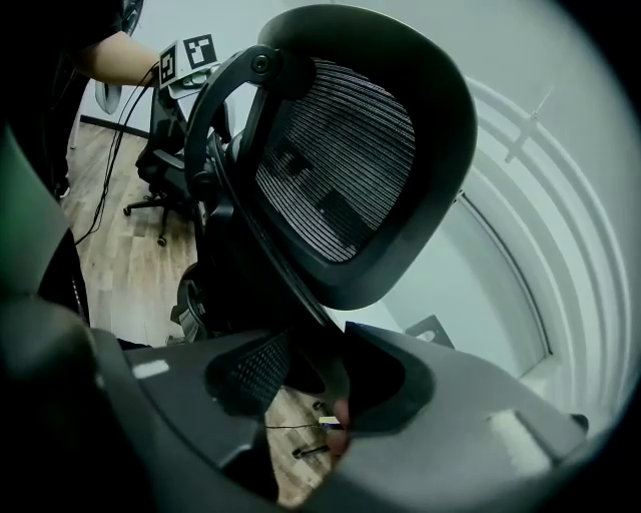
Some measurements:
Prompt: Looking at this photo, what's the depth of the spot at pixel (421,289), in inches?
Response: 41.7 in

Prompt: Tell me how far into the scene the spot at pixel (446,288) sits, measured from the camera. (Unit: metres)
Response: 0.955 m

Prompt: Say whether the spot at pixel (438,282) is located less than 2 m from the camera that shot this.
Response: Yes

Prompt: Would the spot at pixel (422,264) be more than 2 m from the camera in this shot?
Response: No

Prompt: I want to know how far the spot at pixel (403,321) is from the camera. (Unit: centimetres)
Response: 110.0 cm

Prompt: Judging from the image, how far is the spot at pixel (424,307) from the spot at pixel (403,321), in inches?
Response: 8.1 in

